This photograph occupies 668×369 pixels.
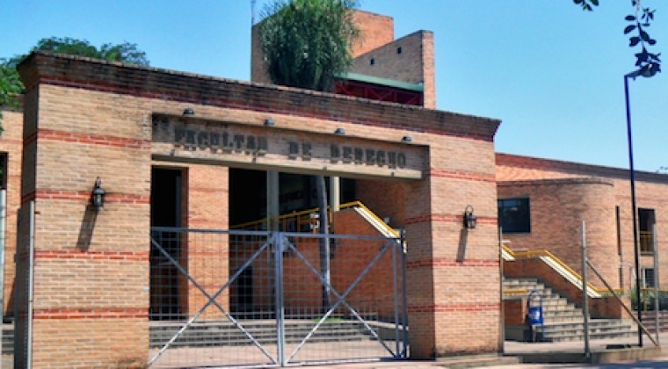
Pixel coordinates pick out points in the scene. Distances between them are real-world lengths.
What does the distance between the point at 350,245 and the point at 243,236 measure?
6.69 m

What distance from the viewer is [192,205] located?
2870cm

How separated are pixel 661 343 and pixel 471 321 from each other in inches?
327

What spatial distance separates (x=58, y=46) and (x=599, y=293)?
27.6 metres

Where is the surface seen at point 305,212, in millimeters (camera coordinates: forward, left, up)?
(31375, 1087, -1054)

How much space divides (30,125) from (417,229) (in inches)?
314

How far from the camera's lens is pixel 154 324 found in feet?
68.6

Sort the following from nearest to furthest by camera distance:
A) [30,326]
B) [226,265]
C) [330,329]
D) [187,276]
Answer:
[30,326] < [187,276] < [330,329] < [226,265]

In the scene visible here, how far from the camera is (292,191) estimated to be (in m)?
39.8

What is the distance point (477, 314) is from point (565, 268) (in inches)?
504

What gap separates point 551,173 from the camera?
3778 cm

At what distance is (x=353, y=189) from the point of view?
35719 mm

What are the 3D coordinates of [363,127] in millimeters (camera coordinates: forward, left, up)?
(16312, -583, 1122)

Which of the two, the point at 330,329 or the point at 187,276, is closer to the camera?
the point at 187,276

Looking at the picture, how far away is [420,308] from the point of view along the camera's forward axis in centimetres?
1702

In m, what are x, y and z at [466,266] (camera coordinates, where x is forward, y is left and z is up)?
(17.31, -2.78, -1.73)

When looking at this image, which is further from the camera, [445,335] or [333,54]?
[333,54]

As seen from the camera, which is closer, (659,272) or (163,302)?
(163,302)

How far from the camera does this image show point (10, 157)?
2475cm

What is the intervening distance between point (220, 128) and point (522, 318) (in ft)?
43.0

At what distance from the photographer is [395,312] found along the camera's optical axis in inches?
690

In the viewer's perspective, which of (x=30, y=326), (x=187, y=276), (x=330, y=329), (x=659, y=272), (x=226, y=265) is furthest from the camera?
(x=659, y=272)

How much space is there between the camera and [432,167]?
17125 mm
